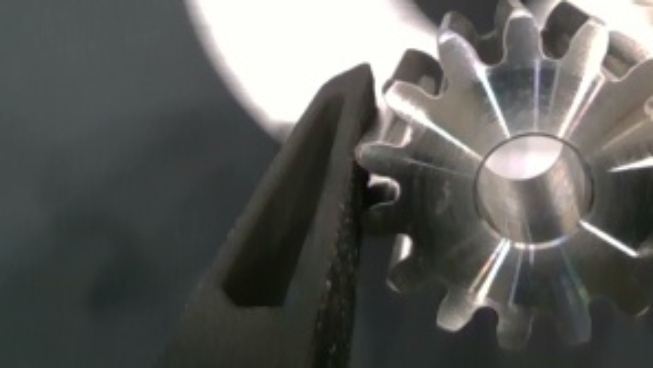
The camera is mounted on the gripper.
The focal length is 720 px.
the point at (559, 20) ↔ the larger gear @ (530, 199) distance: 1.0 in
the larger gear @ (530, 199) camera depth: 3.8 in
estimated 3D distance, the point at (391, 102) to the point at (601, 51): 1.2 in
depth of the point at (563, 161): 3.7 in
